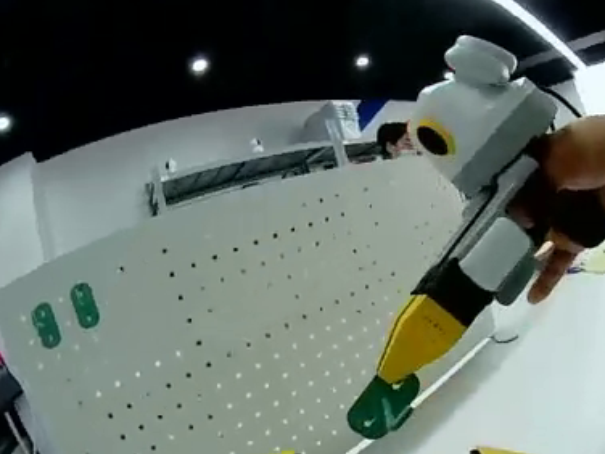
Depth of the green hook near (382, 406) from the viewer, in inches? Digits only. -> 5.9
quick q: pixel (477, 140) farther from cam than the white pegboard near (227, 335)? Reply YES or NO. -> NO
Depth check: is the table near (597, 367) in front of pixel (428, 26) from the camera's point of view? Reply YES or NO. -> YES
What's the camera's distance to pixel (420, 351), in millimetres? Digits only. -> 141
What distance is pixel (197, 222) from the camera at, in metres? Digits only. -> 0.368
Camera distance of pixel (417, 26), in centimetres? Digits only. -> 303.8
